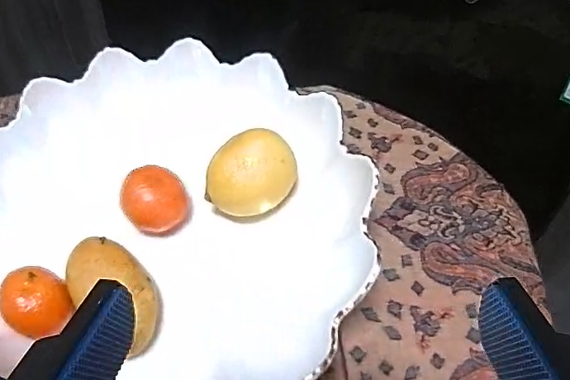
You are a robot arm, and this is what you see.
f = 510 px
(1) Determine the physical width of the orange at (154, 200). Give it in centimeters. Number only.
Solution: 4.2
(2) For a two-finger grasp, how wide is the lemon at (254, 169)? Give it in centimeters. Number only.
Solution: 6.1
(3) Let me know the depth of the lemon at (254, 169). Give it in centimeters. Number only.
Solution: 31.8
